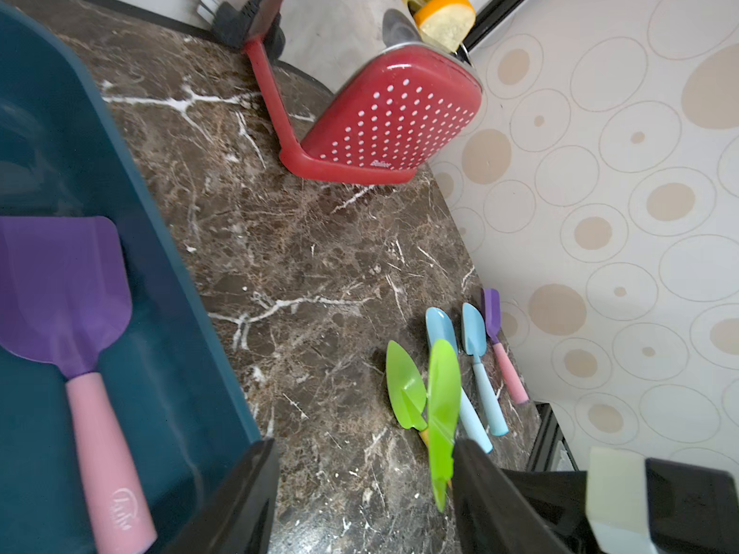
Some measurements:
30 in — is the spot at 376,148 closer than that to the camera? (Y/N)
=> Y.
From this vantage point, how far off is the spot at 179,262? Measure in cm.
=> 20.2 cm.
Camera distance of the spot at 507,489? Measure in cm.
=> 7.3 cm.
